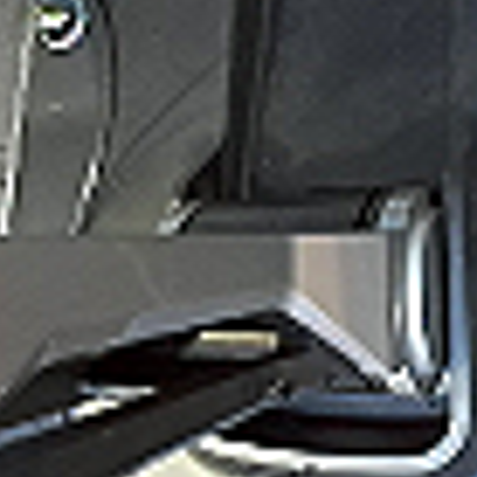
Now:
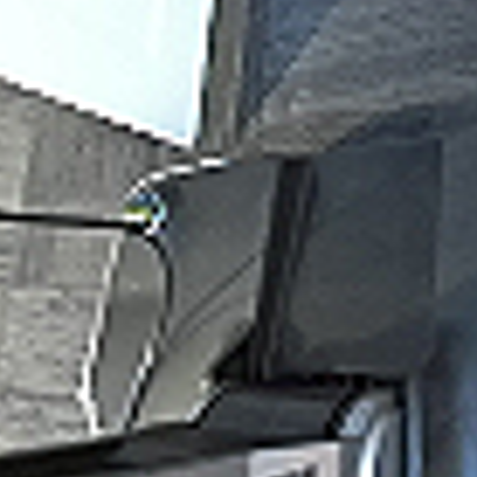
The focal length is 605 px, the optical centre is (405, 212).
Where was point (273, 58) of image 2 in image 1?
out of view
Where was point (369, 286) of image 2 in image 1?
[367, 88]
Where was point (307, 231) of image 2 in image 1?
[279, 31]
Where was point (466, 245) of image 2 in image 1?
out of view
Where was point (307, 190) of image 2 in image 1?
out of view
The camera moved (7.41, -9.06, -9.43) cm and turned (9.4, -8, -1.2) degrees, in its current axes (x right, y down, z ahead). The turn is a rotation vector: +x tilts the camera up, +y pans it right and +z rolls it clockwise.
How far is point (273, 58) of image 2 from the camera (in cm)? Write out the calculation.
Match in image 1: out of view, so can't triangulate
Depth ≈ 104.7 cm
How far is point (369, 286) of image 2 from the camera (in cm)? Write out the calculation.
Match in image 1: (367, 88)
Lens distortion: small
Corrected for the turn = (367, 88) rotated by (-9.4, 8, 1.2) degrees = (453, 189)
Shift in y = 189 − 286 = -97 px
Pixels from centre = 189 − 212 = -23 px
Depth = (focal length × move down − pixels from centre × move ahead) ÷ shift = (605 × (-9.06) − (-23) × (-9.43)) ÷ (-97) = (-5481.3 − 216.89) ÷ (-97) = -5698.19 ÷ (-97) = 58.7 cm
